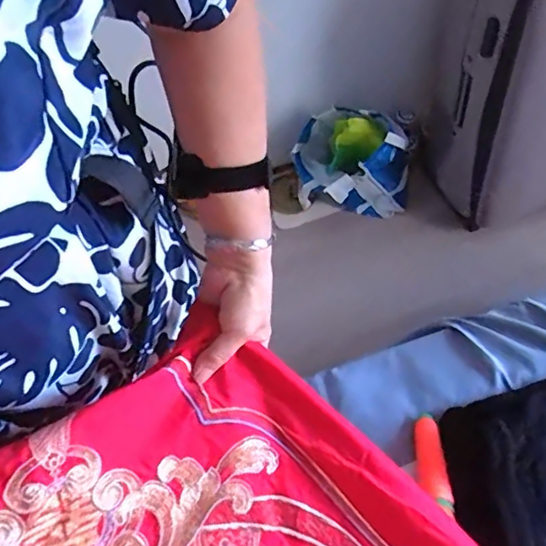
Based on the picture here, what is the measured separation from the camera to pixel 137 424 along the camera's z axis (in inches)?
18.37

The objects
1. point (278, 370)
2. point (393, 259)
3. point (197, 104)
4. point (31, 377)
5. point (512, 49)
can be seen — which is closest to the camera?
point (197, 104)

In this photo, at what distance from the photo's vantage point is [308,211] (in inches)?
58.03

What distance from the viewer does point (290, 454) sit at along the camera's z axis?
1.646 feet

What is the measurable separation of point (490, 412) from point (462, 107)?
0.806m

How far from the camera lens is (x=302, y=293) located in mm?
1435

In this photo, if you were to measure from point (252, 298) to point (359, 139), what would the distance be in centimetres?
88.9

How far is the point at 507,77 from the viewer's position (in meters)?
0.980

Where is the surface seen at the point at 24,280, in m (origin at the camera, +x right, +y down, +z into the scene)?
(-0.156, 0.003, 0.373)

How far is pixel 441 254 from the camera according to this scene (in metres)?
1.402

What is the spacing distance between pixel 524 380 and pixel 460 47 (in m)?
0.734

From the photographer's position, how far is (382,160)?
128.4cm

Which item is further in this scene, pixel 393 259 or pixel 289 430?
pixel 393 259

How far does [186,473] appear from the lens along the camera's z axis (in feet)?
1.563

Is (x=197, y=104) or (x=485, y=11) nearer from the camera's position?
(x=197, y=104)

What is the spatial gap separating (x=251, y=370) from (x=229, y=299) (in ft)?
0.242

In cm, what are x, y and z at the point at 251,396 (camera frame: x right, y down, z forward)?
(-1.7, 10.9, 50.0)

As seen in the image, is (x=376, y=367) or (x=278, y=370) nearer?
(x=278, y=370)

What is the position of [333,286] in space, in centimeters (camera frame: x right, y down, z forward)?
(16.6, 3.3, 141.9)

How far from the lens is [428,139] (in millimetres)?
1438

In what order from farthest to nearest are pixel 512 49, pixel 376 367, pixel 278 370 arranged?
1. pixel 512 49
2. pixel 376 367
3. pixel 278 370

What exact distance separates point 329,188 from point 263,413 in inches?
34.69

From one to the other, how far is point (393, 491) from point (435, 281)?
94.9 cm
